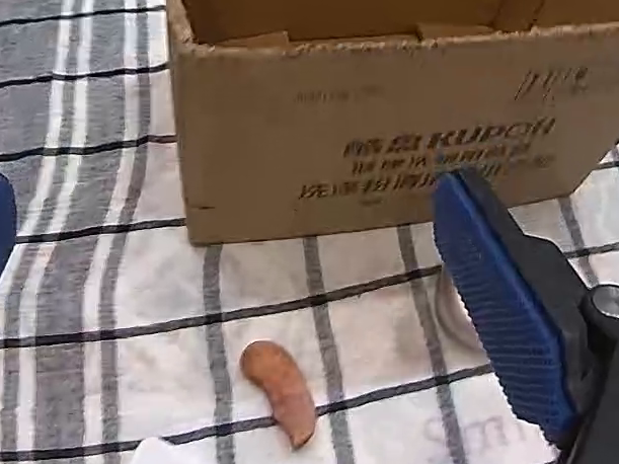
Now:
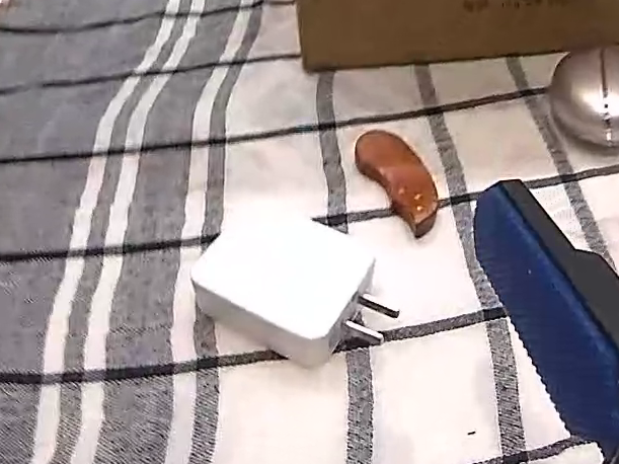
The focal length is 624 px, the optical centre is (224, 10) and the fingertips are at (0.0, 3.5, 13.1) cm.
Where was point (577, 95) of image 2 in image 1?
[459, 309]
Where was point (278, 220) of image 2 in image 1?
[170, 440]
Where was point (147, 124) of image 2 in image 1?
[38, 309]
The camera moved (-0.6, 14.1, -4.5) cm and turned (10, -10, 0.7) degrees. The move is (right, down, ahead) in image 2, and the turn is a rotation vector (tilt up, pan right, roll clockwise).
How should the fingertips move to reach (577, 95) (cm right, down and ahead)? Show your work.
In image 1: (459, 309)
Lens distortion: too large to triangulate
Depth by eye ≈ 24.8 cm
Right of the camera ≈ 16.0 cm
Down from the camera ≈ 3.8 cm
Offset = (right, down, depth) - fingertips = (16.0, 3.8, 24.8) - (0.0, 3.5, 13.1) = (16.0, 0.3, 11.7) cm
Is that point where the fingertips would close? no
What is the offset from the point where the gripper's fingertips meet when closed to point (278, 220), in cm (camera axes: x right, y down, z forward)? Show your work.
In image 1: (170, 440)
Lens distortion: too large to triangulate
Depth by eye ≈ 21.6 cm
Right of the camera ≈ 2.0 cm
Down from the camera ≈ 7.6 cm
Offset = (right, down, depth) - fingertips = (2.0, 7.6, 21.6) - (0.0, 3.5, 13.1) = (2.0, 4.1, 8.5) cm
Is that point where the fingertips would close? no
